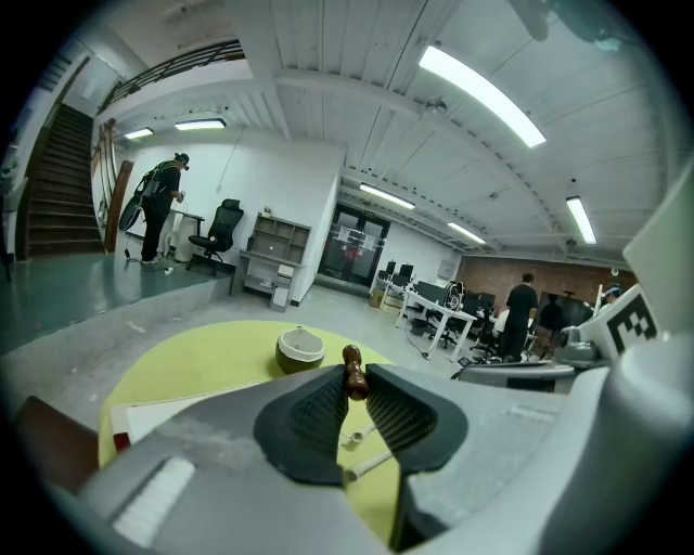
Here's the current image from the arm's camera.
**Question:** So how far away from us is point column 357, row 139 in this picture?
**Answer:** About 80.0 in from the camera.

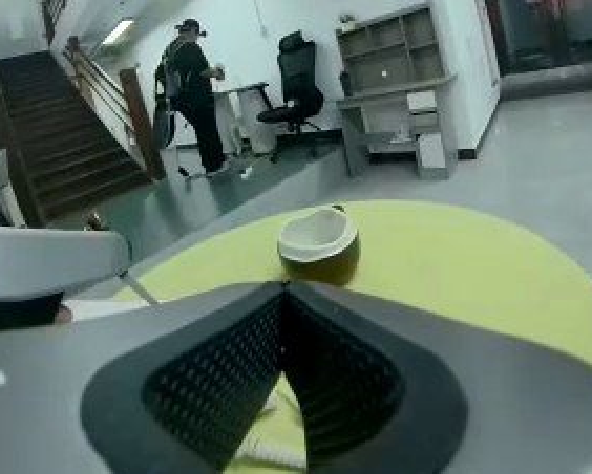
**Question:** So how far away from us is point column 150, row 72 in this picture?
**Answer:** About 183.2 in from the camera.

